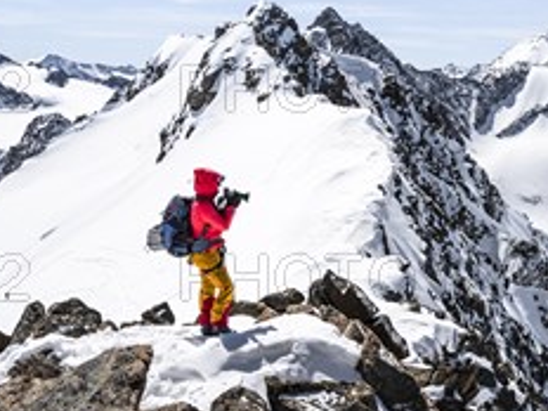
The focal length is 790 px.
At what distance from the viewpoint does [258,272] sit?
2892 cm

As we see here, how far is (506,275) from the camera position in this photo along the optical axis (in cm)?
7099

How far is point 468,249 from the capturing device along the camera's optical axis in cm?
6177

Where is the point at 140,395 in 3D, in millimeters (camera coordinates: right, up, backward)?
(-2131, -3116, -13254)

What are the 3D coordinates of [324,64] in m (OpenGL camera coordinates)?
(5.07, 13.37, -76.96)

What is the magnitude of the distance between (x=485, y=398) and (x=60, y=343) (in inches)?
376

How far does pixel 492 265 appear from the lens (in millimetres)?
68275

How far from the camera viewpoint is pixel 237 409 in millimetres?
12130

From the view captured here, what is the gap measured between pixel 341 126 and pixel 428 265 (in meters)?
12.9

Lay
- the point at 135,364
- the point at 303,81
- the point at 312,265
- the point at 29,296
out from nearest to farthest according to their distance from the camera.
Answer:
the point at 135,364 < the point at 312,265 < the point at 29,296 < the point at 303,81

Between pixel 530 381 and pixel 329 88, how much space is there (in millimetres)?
32015

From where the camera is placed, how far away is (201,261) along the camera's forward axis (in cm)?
1545

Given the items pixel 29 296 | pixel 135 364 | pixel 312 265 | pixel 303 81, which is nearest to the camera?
pixel 135 364

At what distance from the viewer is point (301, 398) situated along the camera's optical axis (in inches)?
493

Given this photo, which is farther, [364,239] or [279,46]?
[279,46]

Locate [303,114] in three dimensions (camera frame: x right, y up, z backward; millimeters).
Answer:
(2256, 6416, -57217)

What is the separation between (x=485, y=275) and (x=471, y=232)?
395 inches

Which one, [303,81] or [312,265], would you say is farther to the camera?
[303,81]

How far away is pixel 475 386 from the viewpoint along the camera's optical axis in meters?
17.8

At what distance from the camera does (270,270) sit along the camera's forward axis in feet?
95.1

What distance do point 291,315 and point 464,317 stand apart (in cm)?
3066

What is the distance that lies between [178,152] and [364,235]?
1281 inches

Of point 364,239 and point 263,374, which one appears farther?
point 364,239
